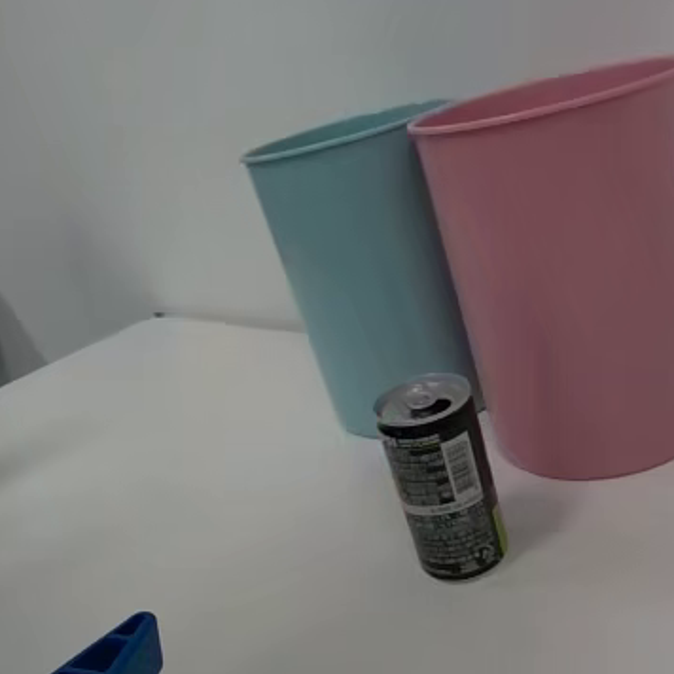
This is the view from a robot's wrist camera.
If claim one is that the pink bin seen at column 570, row 245 is narrower than the can seen at column 436, row 451 and claim two is that the pink bin seen at column 570, row 245 is wider than the can seen at column 436, row 451, which is mistaken, claim one or claim two?

claim one

Is the can seen at column 436, row 451 less likely than the pink bin seen at column 570, row 245 to fit entirely within the robot hand?

no

Would a gripper starting at the right edge of the image have less or more risk of hitting the pink bin seen at column 570, row 245 than one at the left edge?

more

